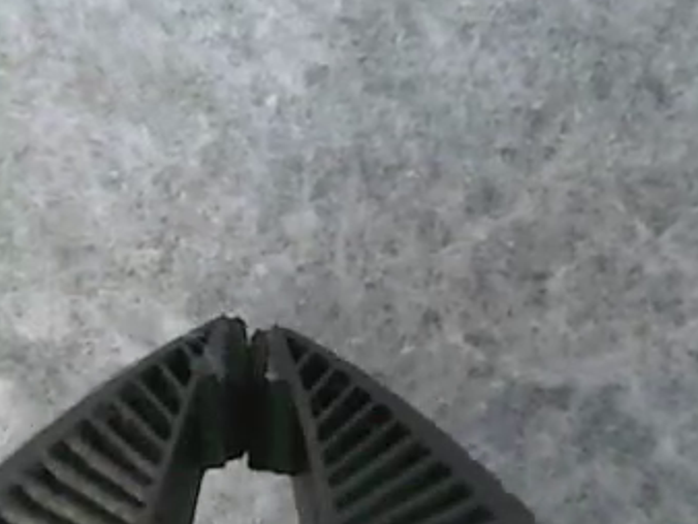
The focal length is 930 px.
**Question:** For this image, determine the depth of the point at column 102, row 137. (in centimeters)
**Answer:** Looks like 14.6 cm.

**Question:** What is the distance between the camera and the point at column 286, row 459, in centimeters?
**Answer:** About 11.8 cm from the camera.

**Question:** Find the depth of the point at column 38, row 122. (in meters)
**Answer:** I'd estimate 0.147 m.

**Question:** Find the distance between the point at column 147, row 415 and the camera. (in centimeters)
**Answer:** Close to 11.1 cm.

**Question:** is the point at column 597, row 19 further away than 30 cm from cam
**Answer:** no

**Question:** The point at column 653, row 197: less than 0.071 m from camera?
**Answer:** no

